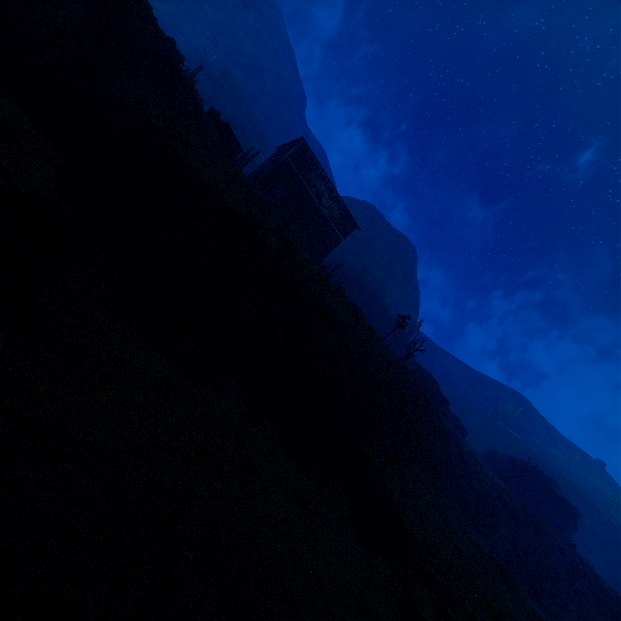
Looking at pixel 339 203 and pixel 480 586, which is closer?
pixel 480 586

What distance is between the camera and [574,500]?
49.8m

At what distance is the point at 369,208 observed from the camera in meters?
78.7

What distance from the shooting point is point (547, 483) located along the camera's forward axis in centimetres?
3506

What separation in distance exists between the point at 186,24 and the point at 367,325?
9432cm

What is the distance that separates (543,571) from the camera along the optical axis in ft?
75.3

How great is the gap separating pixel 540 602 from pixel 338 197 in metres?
35.0

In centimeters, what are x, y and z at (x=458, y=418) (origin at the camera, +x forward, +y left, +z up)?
(4116, -1961, -1434)

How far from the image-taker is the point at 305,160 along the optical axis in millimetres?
28328

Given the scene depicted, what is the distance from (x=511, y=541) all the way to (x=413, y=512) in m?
20.2

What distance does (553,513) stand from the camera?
33781mm

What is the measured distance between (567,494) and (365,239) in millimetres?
56098

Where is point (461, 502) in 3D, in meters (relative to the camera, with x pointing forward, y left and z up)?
(25.58, -12.43, -15.79)

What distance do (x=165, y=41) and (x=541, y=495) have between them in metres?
51.7

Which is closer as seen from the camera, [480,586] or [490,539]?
[480,586]

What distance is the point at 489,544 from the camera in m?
23.7

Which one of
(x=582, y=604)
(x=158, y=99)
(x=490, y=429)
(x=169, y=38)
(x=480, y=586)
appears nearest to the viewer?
(x=480, y=586)

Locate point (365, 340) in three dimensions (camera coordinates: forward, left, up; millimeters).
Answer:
(18500, -3266, -1763)

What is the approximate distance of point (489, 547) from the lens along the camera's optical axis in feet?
76.8

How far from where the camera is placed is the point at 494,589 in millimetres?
11531

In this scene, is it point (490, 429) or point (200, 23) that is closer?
point (490, 429)

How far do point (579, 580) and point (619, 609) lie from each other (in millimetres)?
3408

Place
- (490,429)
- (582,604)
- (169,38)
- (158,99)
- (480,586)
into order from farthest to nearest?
1. (490,429)
2. (582,604)
3. (169,38)
4. (158,99)
5. (480,586)
